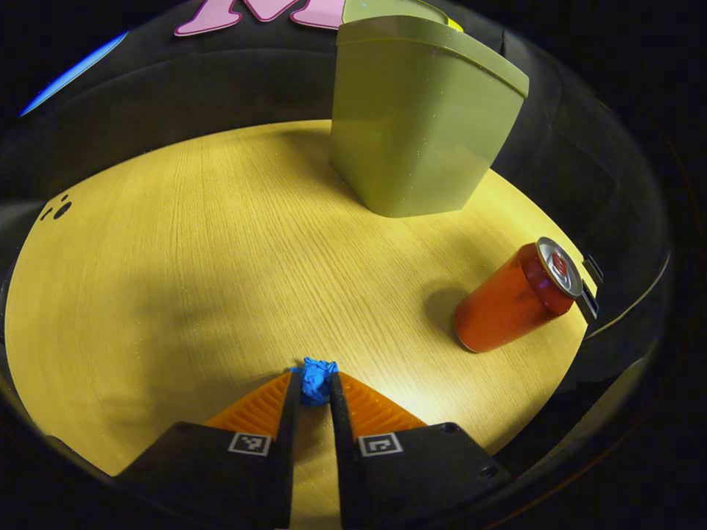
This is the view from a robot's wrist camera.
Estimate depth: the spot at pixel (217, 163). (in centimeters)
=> Around 28.1 cm
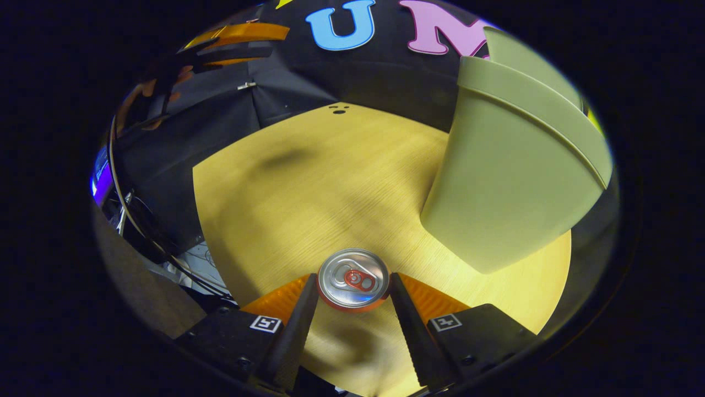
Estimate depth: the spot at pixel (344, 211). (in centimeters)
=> Around 28.3 cm
